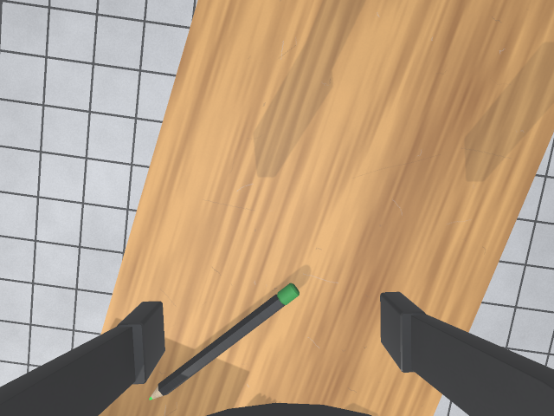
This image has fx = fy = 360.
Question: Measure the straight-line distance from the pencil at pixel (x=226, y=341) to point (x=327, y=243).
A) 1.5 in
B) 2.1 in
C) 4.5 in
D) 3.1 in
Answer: D

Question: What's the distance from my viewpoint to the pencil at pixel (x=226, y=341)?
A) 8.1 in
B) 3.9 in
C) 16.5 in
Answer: A

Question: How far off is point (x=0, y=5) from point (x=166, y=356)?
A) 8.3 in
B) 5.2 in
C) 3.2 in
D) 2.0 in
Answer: A

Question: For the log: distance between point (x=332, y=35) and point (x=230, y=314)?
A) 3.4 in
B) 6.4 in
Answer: B

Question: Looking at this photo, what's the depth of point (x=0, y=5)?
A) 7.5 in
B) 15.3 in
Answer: A

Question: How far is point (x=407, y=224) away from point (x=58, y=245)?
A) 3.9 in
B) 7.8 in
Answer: B

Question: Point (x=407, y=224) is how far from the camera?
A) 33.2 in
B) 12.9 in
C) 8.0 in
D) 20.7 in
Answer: C

